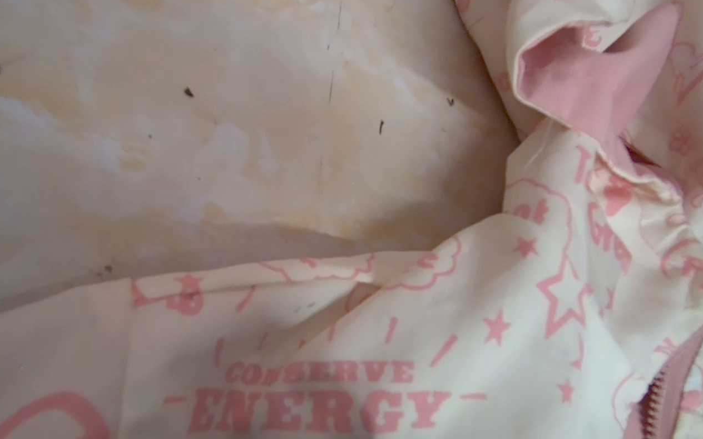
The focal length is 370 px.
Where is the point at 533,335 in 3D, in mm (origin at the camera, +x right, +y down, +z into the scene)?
(52, 32, 117)

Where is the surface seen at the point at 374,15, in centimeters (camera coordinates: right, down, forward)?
(0.9, -8.6, 18.3)

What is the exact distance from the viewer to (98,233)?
0.303 feet

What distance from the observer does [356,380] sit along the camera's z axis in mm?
96

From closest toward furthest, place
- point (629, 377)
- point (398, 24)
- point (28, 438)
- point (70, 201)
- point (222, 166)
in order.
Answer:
1. point (28, 438)
2. point (70, 201)
3. point (222, 166)
4. point (629, 377)
5. point (398, 24)

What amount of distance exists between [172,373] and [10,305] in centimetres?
4.1

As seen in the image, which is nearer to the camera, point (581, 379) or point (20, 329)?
point (20, 329)

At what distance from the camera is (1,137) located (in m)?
0.087

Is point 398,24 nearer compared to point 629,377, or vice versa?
point 629,377

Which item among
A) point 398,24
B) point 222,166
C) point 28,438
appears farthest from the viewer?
point 398,24

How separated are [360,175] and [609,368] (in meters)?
0.106

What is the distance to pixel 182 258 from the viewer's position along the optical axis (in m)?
0.102

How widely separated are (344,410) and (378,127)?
0.107 m

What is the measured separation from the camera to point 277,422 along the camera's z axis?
0.291 feet

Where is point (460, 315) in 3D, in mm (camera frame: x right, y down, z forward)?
(30, 26, 111)

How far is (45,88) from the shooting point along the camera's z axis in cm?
9.7

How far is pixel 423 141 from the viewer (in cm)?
17.4

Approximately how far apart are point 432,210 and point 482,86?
83 millimetres

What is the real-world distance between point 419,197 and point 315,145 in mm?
49

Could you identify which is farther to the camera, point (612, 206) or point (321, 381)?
point (612, 206)

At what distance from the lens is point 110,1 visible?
0.115 m

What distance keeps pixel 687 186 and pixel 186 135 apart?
0.768 feet

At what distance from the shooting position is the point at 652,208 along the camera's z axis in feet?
0.566
